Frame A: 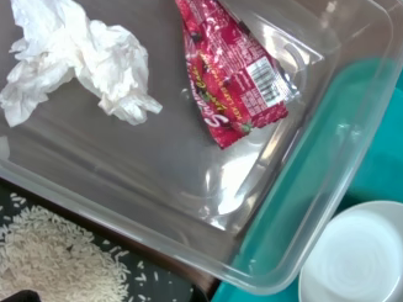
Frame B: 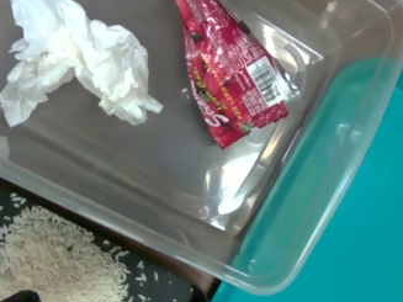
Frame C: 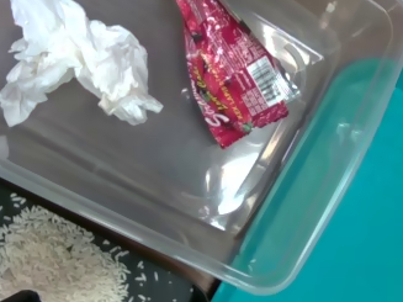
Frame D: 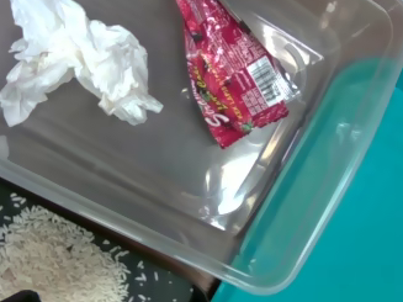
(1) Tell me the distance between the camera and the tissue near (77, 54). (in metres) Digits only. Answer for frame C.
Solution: 0.257
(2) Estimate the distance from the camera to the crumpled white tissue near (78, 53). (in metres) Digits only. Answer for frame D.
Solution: 0.257
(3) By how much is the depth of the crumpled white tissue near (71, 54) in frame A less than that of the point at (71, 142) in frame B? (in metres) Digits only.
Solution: 0.053
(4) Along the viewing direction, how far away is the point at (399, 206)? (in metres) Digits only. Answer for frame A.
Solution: 0.277
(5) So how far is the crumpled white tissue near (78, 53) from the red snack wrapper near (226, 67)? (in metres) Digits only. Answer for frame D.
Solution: 0.097
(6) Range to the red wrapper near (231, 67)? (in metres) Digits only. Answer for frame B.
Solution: 0.284
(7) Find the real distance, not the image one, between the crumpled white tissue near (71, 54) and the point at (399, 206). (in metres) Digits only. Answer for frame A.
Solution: 0.245
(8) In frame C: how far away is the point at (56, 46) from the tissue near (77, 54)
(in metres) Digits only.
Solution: 0.013
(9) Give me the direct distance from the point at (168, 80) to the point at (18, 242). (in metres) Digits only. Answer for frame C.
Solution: 0.163
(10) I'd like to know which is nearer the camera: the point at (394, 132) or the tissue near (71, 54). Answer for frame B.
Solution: tissue near (71, 54)
